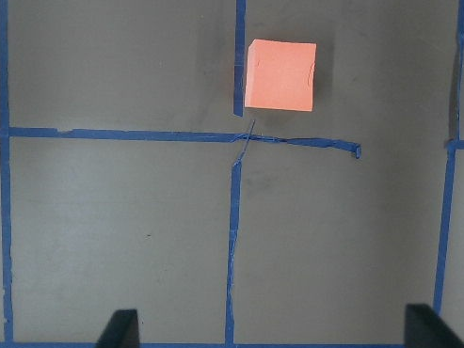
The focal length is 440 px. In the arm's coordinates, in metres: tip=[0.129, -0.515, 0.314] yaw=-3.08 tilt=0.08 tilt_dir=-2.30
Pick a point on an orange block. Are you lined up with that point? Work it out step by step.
Orange block: at (279, 83)
Spot straight below the gripper: (233, 199)
Gap right in the image ~ 0.043 m
Gap up in the image ~ 0.116 m
Image right, in the arm's axes = (cos(yaw), sin(yaw)) = (cos(-3.08), sin(-3.08)) = (-0.998, -0.062)
Image up, in the arm's axes = (-sin(yaw), cos(yaw)) = (0.062, -0.998)
Move = gap right * image right + gap up * image up = 0.043 * (-0.998, -0.062) + 0.116 * (0.062, -0.998) = (-0.036, -0.118) m
Goal = tip + move = (0.129, -0.515) + (-0.036, -0.118) = (0.093, -0.633) m
Length of the move = sqrt((-0.036)**2 + (-0.118)**2) = 0.123 m
Lined up (within 0.02 m)? 0.123 >= 0.02, so no
